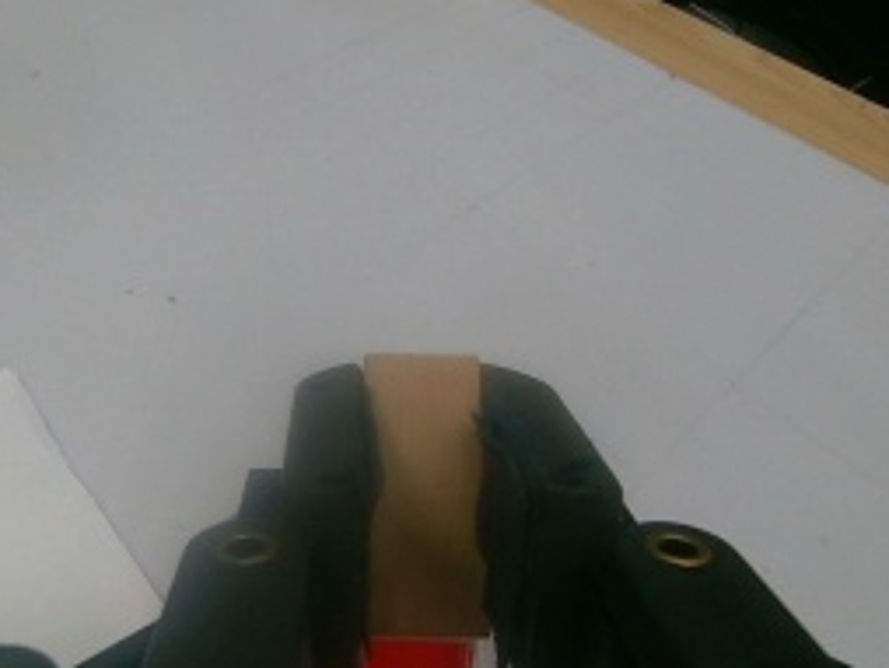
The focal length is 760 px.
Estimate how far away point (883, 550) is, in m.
0.23
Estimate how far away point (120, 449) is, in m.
0.23
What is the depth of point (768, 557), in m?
0.22
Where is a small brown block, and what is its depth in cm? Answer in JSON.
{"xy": [421, 386], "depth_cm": 10.1}
